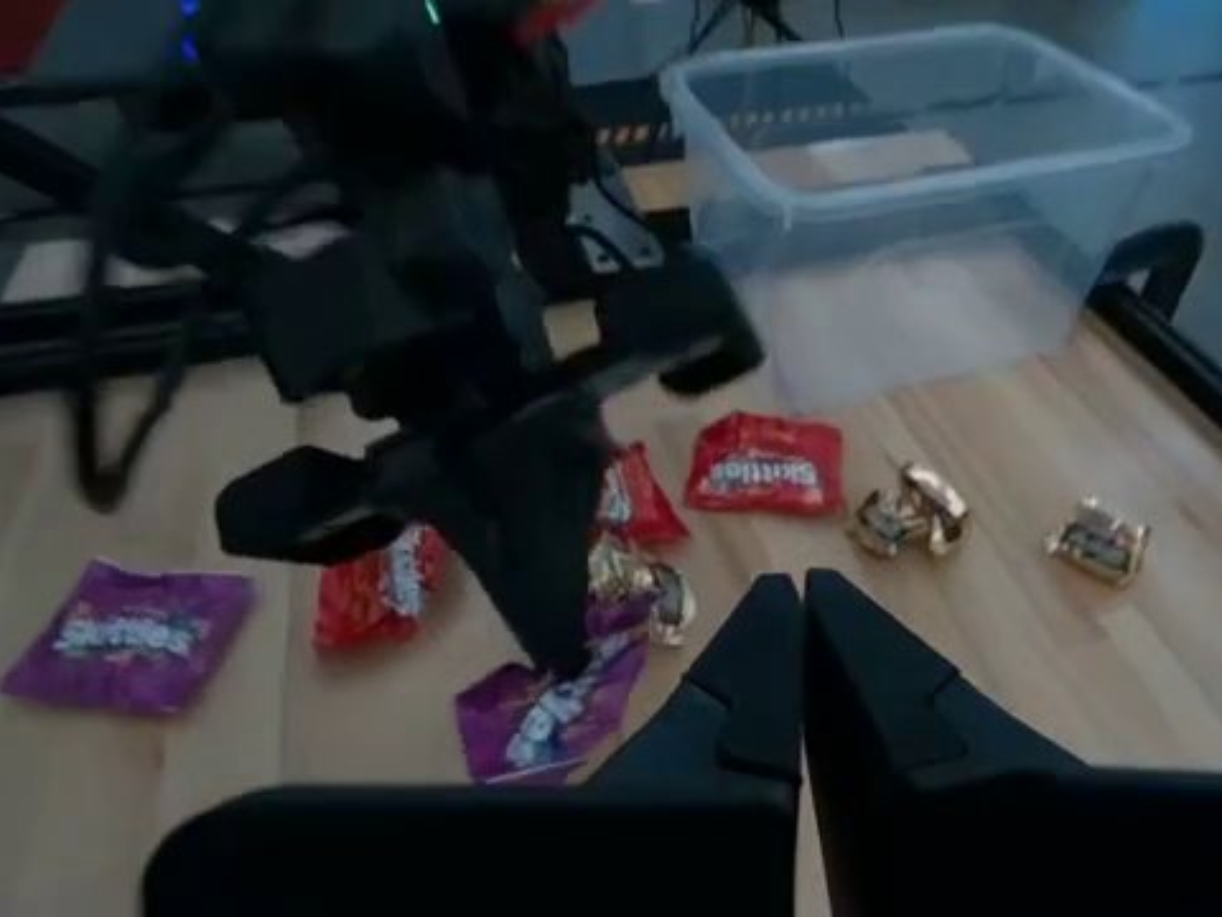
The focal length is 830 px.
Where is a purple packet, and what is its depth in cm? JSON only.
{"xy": [133, 645], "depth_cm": 36.3}
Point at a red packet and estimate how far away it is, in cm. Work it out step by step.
Pixel: (767, 469)
Edge pixels: (692, 460), (840, 466)
Size in pixels = √((840 − 692)² + (466 − 460)²) = 148 px
Real size ≈ 8.1 cm
Distance from the camera = focal length × real size ÷ size in pixels = 830 × 8.1 ÷ 148 = 45.4 cm
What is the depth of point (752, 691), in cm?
7.1
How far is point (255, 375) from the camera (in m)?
0.510
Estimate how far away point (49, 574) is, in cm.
40.3
